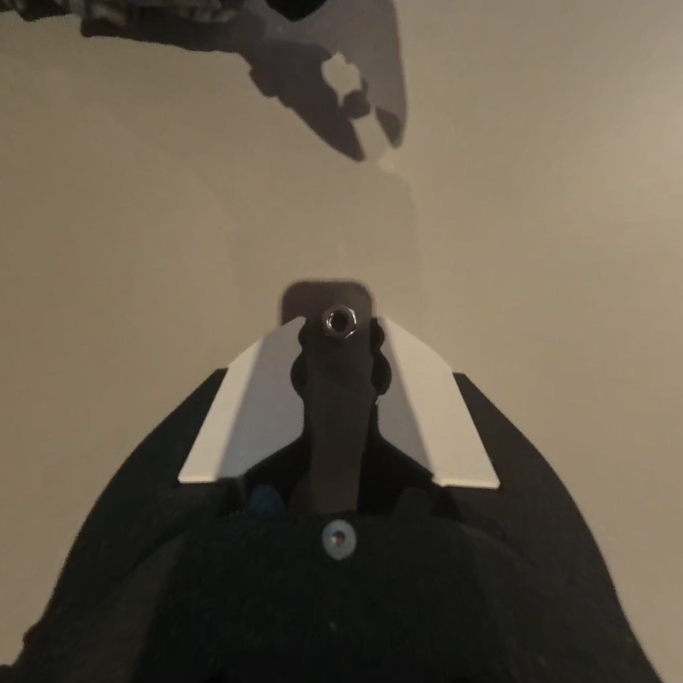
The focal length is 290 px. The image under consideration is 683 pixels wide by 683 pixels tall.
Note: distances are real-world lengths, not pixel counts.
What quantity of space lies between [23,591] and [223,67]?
0.297m

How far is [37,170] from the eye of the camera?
169 millimetres

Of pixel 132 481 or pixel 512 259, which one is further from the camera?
pixel 512 259

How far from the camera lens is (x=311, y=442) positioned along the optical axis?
0.456 ft

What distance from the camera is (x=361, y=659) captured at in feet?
0.123

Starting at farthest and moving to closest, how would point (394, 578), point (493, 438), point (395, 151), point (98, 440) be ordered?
point (395, 151)
point (98, 440)
point (493, 438)
point (394, 578)

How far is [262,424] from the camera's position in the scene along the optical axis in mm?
75

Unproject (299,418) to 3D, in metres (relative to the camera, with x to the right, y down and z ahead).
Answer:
(-0.011, 0.021, 0.076)

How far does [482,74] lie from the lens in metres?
0.168

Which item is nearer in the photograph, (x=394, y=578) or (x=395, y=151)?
(x=394, y=578)

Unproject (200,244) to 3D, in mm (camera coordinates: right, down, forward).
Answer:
(-78, -53, 158)

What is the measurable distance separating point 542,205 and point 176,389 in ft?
0.706

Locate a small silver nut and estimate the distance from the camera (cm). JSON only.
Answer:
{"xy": [338, 325], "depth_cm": 14.8}

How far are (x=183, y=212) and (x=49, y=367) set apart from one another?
0.353 ft

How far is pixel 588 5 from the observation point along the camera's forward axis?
17.3cm

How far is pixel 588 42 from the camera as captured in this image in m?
0.169

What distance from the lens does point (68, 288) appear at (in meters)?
0.156

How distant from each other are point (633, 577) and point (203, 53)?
0.357 m
